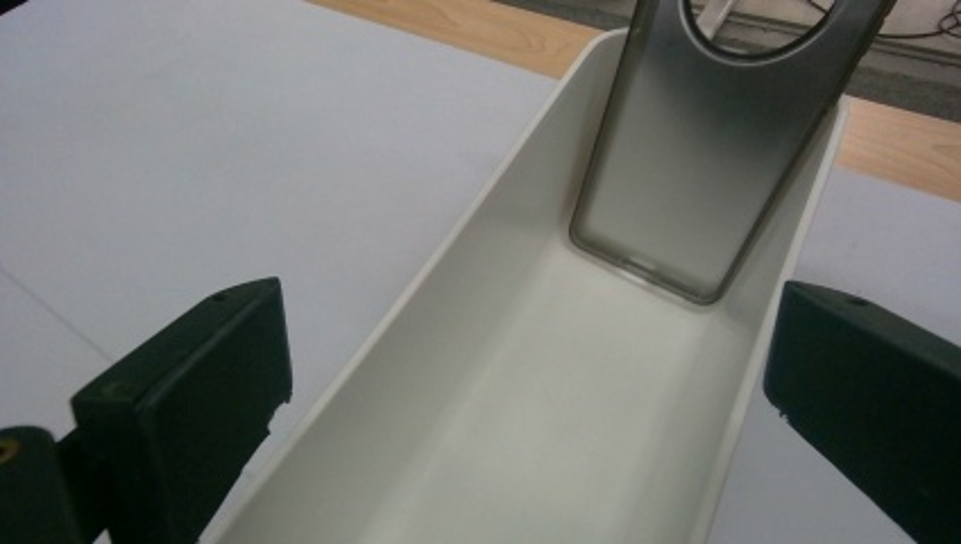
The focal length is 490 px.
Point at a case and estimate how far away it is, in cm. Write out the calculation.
Location: (701, 171)
Edge pixels: (621, 55), (797, 159)
Span in pixels = sqrt((797 - 621)^2 + (159 - 55)^2) = 204 px
True span: about 8.1 cm
Distance = focal length * true span / span in pixels = 490 * 8.1 / 204 = 19.5 cm
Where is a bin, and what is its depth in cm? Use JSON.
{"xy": [499, 375], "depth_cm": 22.5}
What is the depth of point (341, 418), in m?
0.149
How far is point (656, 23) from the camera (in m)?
0.197
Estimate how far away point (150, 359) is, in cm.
6.4
